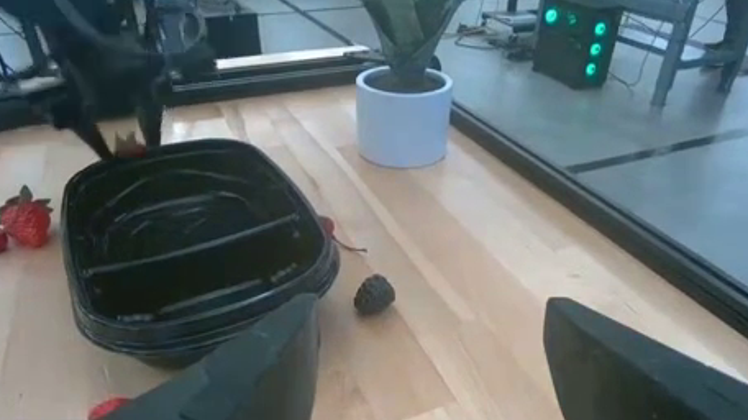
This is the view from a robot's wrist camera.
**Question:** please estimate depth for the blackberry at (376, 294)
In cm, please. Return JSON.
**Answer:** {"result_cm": 34.9}

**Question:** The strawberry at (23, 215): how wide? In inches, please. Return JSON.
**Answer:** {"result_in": 1.5}

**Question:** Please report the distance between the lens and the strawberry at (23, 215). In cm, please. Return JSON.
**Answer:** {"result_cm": 40.4}

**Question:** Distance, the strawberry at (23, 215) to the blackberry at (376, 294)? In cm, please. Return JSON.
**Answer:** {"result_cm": 28.1}

